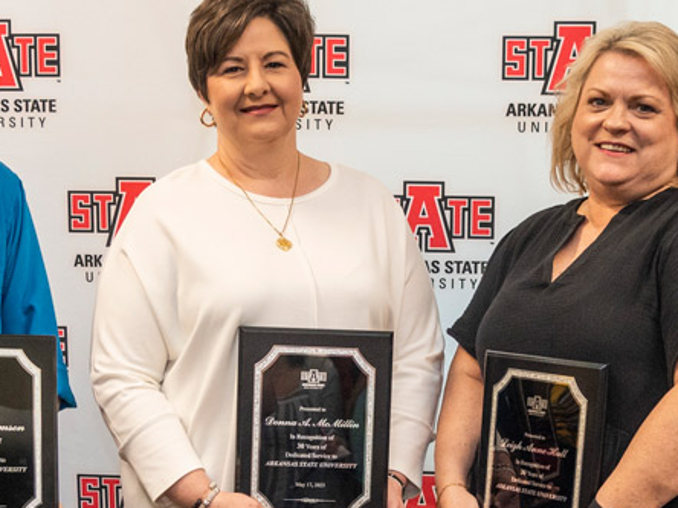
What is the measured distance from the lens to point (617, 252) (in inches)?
63.3

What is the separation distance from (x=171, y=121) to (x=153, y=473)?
4.16 feet

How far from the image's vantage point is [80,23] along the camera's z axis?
278 centimetres

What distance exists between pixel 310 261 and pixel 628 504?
2.23 feet

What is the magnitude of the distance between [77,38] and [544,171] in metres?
1.29

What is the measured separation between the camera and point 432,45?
2645 millimetres

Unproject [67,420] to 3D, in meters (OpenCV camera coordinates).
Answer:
(-0.75, 0.46, 2.88)

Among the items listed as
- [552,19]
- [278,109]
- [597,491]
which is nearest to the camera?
[597,491]

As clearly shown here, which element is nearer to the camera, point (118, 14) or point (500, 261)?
point (500, 261)

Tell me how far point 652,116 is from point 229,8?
2.46 ft

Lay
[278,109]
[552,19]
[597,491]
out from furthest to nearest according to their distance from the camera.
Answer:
[552,19] → [278,109] → [597,491]

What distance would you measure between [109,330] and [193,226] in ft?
0.76

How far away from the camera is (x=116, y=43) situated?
9.08ft

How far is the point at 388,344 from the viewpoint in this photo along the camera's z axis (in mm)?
1690

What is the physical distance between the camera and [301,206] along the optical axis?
6.08 feet

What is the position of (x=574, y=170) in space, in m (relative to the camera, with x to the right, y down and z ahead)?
(0.44, -0.16, 1.86)

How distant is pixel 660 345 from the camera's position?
5.09 feet

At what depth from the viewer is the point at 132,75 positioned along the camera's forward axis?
9.07ft

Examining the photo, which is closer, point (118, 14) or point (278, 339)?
point (278, 339)

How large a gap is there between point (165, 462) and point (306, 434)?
0.24m

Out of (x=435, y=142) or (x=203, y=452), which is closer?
(x=203, y=452)

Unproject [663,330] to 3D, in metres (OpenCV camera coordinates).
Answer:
(0.51, 0.12, 1.54)

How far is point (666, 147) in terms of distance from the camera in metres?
1.65
